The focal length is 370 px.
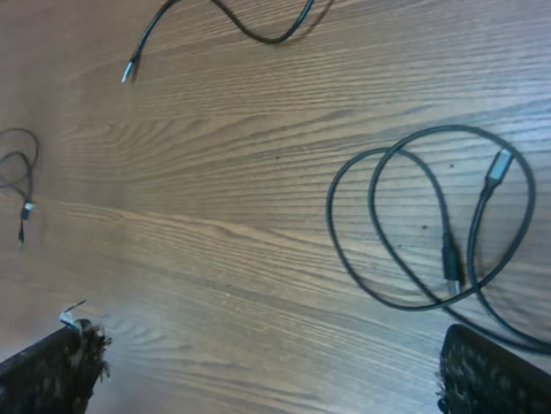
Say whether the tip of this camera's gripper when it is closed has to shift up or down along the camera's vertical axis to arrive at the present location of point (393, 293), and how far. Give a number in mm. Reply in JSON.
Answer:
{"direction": "down", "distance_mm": 42}

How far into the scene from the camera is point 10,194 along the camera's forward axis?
2.413 feet

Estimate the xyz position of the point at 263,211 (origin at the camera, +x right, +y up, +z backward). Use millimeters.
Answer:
(-13, -4, -401)

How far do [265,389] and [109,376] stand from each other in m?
0.302

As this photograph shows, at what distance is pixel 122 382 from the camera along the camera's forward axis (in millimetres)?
557

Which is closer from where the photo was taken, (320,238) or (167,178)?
(320,238)

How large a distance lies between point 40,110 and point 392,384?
2.281ft

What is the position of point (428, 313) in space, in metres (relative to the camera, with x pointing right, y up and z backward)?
(0.129, -0.089, -0.312)

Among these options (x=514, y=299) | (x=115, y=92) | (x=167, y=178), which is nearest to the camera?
(x=514, y=299)

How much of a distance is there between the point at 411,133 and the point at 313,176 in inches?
3.89

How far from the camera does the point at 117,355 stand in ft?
1.840

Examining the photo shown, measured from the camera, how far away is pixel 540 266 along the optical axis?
268 millimetres

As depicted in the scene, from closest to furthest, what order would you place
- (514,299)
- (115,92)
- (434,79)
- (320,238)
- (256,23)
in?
(514,299), (434,79), (320,238), (256,23), (115,92)

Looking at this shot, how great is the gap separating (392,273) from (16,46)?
2.573 feet

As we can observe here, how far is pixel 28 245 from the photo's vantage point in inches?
27.76

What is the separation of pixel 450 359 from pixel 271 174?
0.314 metres

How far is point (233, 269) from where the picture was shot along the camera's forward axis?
42.8 cm

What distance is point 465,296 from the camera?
0.963 ft

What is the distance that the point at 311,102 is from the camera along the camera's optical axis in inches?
14.27

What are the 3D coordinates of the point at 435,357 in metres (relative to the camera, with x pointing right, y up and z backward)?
(0.134, -0.126, -0.311)

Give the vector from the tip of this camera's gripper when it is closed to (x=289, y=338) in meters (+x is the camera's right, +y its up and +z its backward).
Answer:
(0.015, -0.103, -0.295)

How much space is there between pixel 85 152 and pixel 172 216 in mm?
220

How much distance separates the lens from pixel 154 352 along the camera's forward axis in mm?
513

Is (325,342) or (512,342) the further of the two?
(325,342)

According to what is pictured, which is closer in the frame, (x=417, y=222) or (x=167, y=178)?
(x=417, y=222)

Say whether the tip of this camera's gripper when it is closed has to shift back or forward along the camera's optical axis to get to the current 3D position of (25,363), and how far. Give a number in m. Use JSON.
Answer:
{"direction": "back", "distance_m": 0.026}

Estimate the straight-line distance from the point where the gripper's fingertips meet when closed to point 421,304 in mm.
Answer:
257
